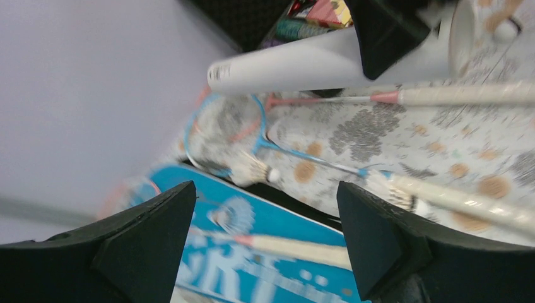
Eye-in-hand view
the stiff white tube near x=487, y=208 offset left or right (m)	0.244 right
gripper advance to level with the stiff white tube near x=487, y=208 (m)	0.064
